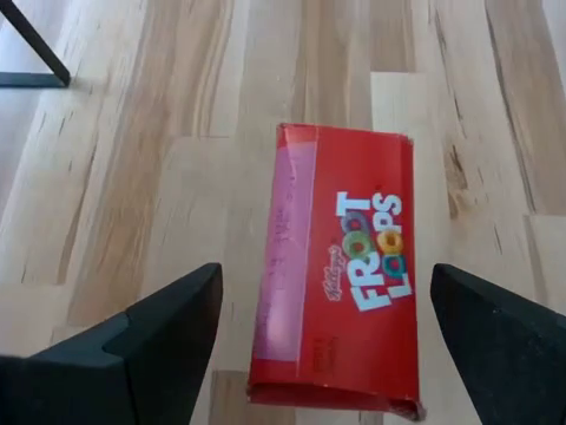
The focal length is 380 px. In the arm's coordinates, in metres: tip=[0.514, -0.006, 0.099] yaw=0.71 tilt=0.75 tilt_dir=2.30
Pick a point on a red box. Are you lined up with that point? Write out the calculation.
Red box: pixel (335, 346)
Spot straight below the gripper: (332, 282)
Error right in the image ≈ -0.001 m
Error up in the image ≈ -0.020 m
Image right, in the arm's axes = (cos(yaw), sin(yaw)) = (cos(0.71), sin(0.71)) = (0.758, 0.652)
Image up, in the arm's axes = (-sin(yaw), cos(yaw)) = (-0.652, 0.758)
Move = error right × image right + error up × image up = -0.001 × (0.758, 0.652) + (-0.020) × (-0.652, 0.758) = (0.012, -0.016) m
Goal = tip + move = (0.514, -0.006) + (0.012, -0.016) = (0.526, -0.022) m
Length of the move = √(0.012² + (-0.016)²) = 0.02000 m
Lined up (within 0.02 m)? 0.02000 ≥ 0.02, so no
